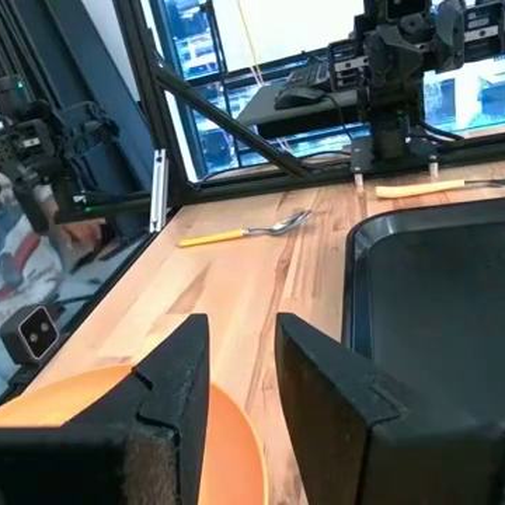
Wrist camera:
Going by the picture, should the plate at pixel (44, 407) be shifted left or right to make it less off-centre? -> right
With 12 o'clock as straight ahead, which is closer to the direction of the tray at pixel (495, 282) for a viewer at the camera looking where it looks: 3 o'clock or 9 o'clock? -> 3 o'clock
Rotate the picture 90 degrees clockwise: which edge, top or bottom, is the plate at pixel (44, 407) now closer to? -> top
